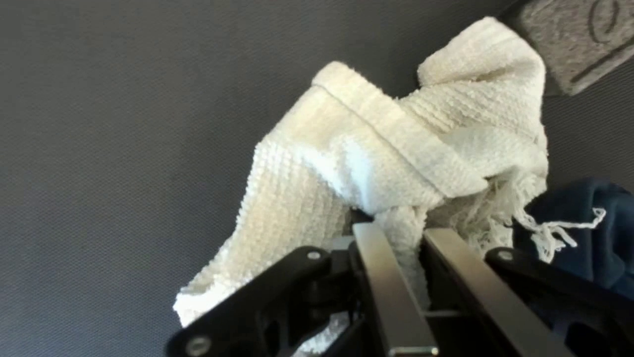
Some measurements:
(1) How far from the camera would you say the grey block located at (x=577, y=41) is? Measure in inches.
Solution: 7 inches
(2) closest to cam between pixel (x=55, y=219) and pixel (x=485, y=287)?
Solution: pixel (x=485, y=287)
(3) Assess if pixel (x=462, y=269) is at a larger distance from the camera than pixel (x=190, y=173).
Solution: no
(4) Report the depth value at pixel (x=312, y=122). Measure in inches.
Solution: 6 inches
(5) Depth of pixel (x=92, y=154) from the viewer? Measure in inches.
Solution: 7 inches
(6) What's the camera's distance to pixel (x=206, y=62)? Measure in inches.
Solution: 7 inches
